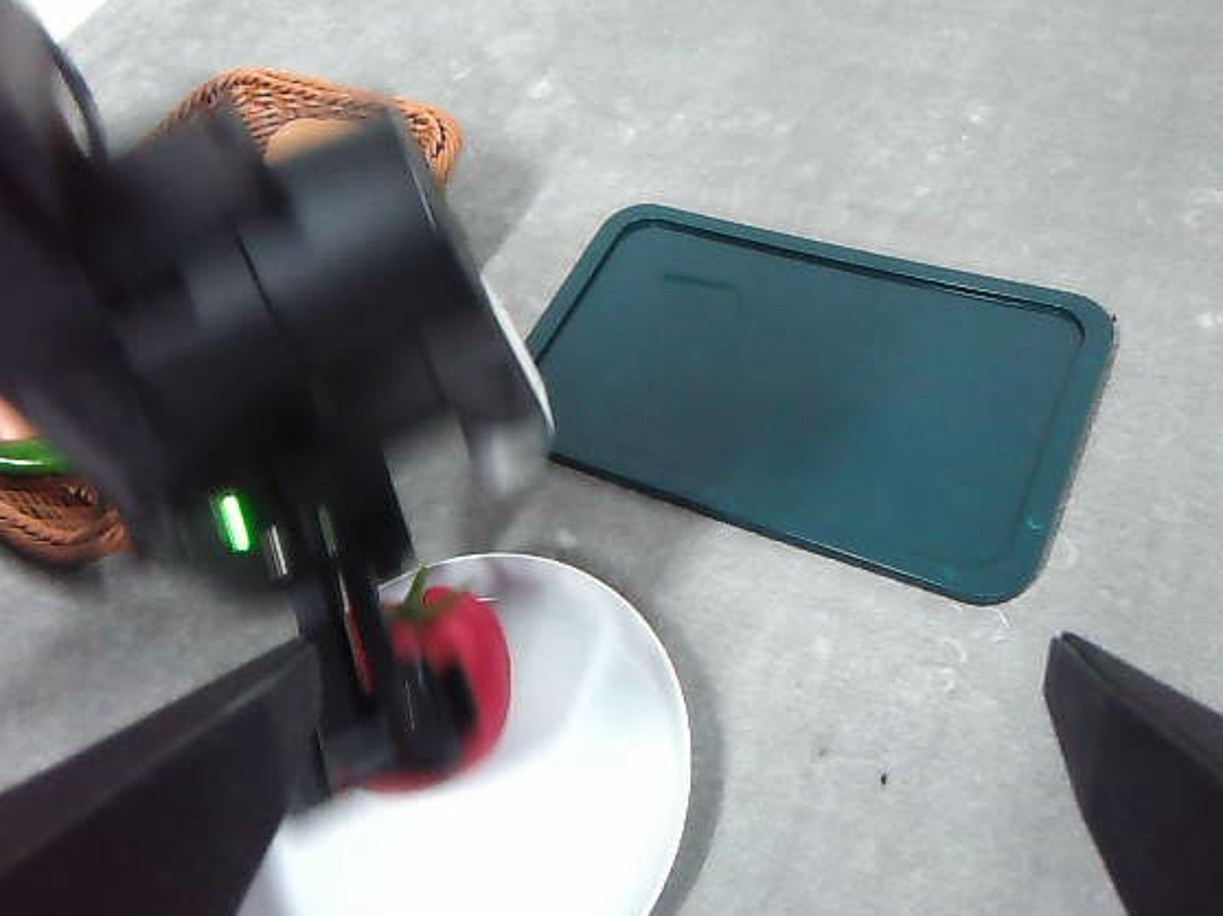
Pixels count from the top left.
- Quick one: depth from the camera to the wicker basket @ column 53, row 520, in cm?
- The depth is 45.7 centimeters.
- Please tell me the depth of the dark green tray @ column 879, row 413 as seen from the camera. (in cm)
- It's 44.8 centimeters away.
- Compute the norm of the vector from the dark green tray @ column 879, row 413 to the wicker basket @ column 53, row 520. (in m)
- My estimate is 0.382 meters.
